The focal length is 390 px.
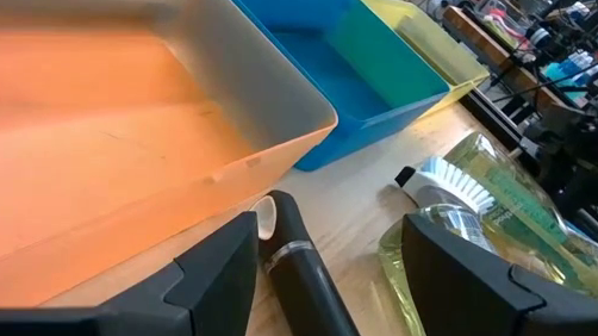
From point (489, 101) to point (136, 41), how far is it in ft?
2.038

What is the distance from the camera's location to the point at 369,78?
1.652ft

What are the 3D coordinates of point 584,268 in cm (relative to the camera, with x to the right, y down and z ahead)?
(27.1, 9.6, 36.1)

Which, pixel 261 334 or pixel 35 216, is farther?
pixel 261 334

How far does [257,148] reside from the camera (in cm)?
29.4

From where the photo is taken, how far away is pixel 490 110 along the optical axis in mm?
691

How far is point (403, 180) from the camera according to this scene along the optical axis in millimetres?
372

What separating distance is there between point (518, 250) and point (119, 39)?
40.5 centimetres

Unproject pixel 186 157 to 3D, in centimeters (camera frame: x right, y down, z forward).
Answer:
(-7.4, -0.7, 25.4)

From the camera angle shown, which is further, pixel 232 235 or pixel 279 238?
pixel 279 238

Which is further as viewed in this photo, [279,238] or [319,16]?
[319,16]

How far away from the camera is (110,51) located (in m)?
0.281

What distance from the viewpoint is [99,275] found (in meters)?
0.179

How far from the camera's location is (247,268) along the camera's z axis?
3.43 inches

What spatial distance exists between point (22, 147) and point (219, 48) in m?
0.150

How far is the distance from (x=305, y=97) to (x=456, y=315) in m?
0.197

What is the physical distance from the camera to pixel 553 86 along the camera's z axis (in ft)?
4.812
